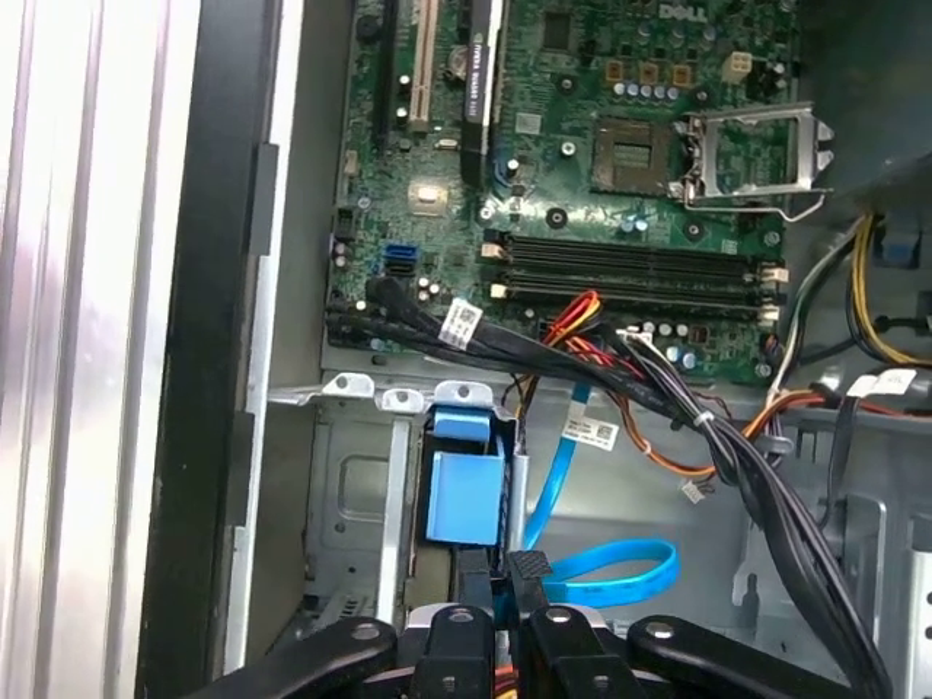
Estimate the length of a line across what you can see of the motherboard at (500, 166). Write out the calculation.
Real size ≈ 23.2 cm
Edges: (342, 150), (782, 195)
Size in the image = √((782 − 342)² + (195 − 150)²) = 442 px
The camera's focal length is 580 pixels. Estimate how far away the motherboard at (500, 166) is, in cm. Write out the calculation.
Distance from the camera = focal length × real size / size in the image = 580 × 23.2 / 442 = 30.4 cm
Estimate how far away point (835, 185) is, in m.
0.283
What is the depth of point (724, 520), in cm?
32.7
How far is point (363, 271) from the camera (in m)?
0.313
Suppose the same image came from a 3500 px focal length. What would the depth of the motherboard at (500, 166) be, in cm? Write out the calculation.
Distance from the camera = focal length × real size / size in the image = 3500 × 23.2 / 442 = 183.7 cm
